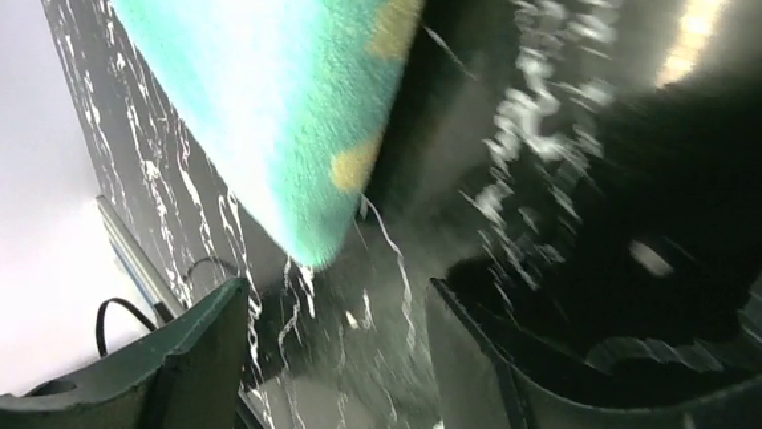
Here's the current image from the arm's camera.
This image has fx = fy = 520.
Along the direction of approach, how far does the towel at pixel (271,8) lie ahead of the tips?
3.2cm ahead.
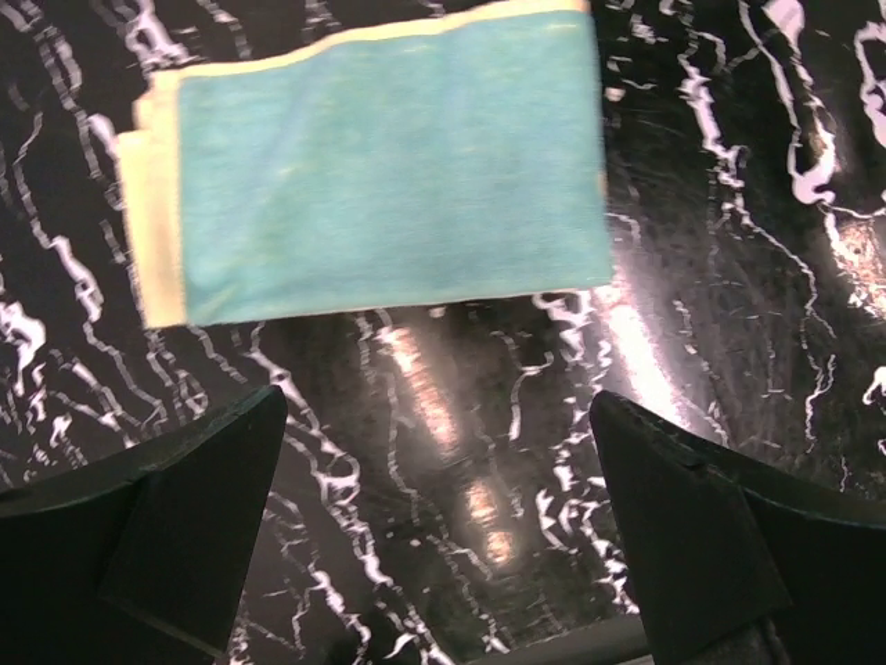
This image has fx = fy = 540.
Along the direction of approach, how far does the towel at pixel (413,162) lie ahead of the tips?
14.4cm ahead.
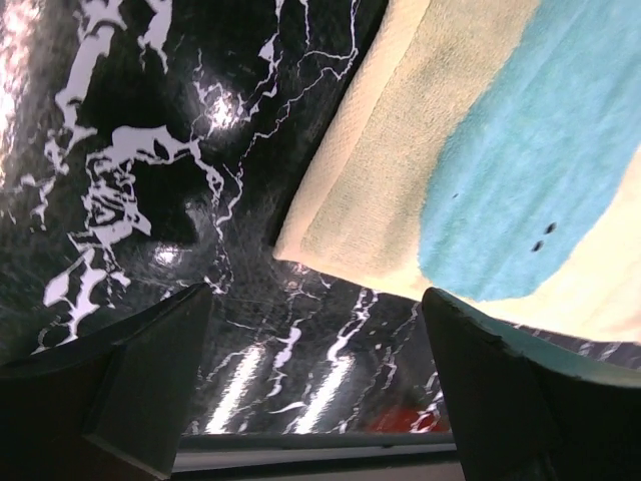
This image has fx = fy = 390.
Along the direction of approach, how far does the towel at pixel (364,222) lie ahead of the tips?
5.3cm ahead.
